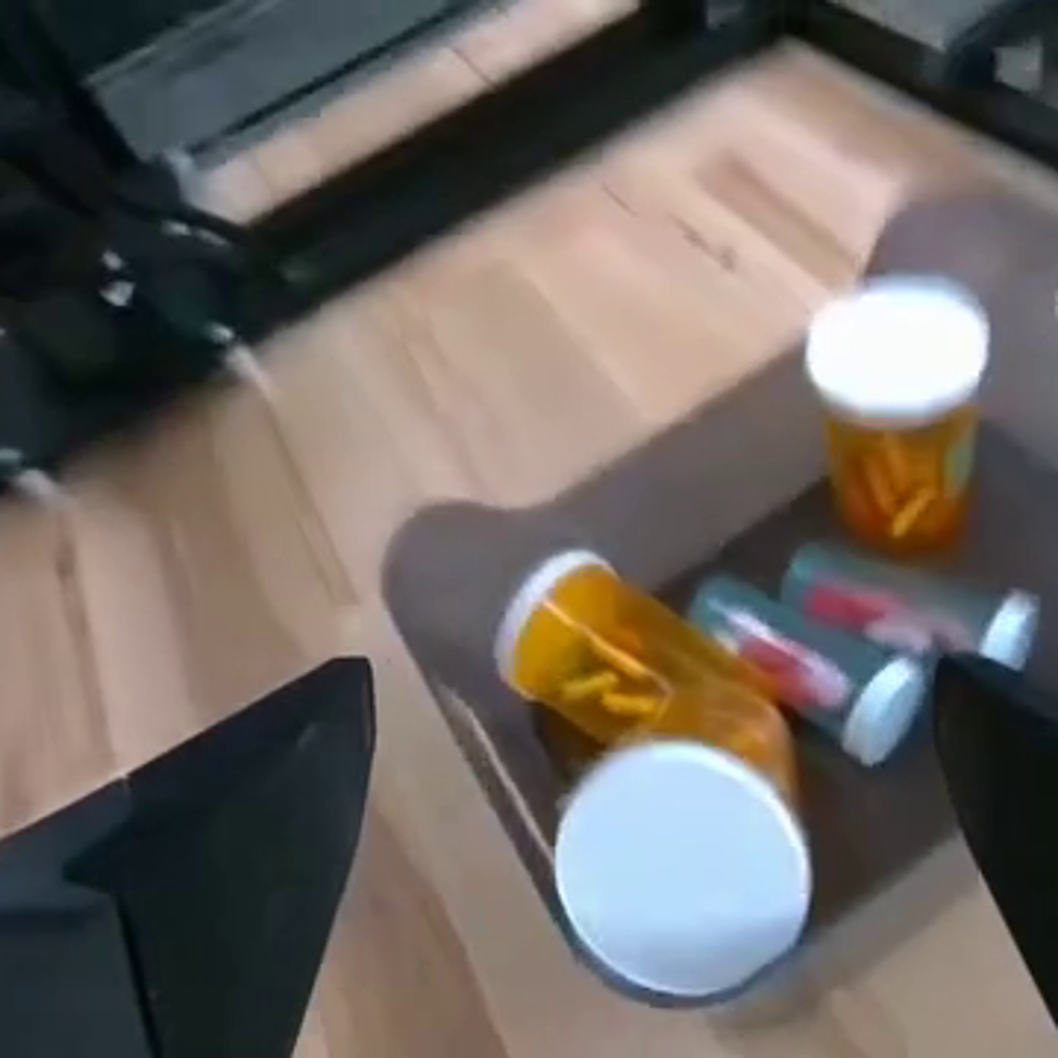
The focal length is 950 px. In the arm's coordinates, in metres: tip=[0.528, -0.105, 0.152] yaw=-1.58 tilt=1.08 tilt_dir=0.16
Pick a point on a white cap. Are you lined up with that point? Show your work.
White cap: at (683, 853)
Going straight down, the gripper lands at: (764, 891)
Offset right in the picture ≈ -0.013 m
Offset up in the picture ≈ 0.006 m
Picture right, in the arm's axes = (cos(yaw), sin(yaw)) = (cos(-1.58), sin(-1.58)) = (-0.009, -1.000)
Picture up, in the arm's axes = (-sin(yaw), cos(yaw)) = (1.000, -0.009)
Move = offset right * picture right + offset up * picture up = -0.013 * (-0.009, -1.000) + 0.006 * (1.000, -0.009) = (0.006, 0.013) m
Target = tip + move = (0.528, -0.105) + (0.006, 0.013) = (0.534, -0.092) m
Length of the move = sqrt(0.006^2 + 0.013^2) = 0.014 m
Lined up (within 0.02 m)? 0.014 < 0.02, so yes
